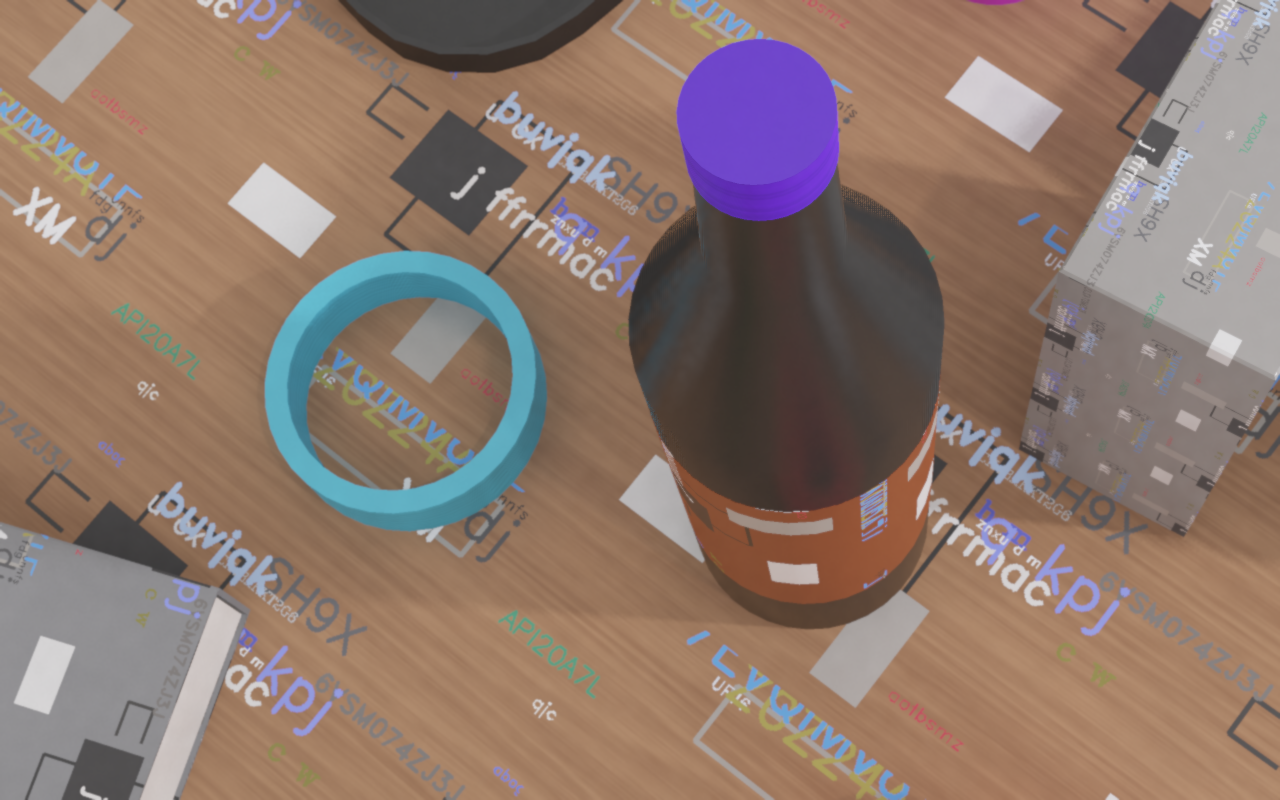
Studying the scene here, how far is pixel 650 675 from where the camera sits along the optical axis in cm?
65.2

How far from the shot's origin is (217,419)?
0.70 metres

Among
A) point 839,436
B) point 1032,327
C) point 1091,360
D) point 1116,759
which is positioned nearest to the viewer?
point 839,436

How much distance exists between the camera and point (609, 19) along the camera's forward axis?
0.73 metres

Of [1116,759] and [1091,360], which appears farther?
[1116,759]

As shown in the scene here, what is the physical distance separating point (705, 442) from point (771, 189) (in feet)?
0.37

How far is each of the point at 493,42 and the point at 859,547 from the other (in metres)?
0.26

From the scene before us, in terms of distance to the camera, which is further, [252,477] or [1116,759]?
[252,477]

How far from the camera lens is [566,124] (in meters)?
0.71

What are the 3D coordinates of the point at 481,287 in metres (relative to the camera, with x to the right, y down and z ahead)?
(-0.053, -0.037, 0.674)

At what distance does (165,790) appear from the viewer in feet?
2.13

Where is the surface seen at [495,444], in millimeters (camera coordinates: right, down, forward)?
(-47, 14, 657)

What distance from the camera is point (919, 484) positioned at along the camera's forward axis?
553 mm

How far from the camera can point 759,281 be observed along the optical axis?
1.376ft

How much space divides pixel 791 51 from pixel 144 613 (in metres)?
0.35

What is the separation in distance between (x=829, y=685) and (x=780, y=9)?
24.2 centimetres

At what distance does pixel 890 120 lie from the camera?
0.70m

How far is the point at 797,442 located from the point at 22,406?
348 mm

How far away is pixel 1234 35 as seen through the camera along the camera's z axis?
0.52 meters

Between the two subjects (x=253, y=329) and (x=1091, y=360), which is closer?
(x=1091, y=360)

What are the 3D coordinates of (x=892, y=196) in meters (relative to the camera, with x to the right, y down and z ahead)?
(0.087, -0.070, 0.693)

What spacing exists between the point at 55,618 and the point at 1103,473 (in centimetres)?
33.5

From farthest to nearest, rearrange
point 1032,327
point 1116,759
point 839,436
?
point 1032,327 > point 1116,759 > point 839,436
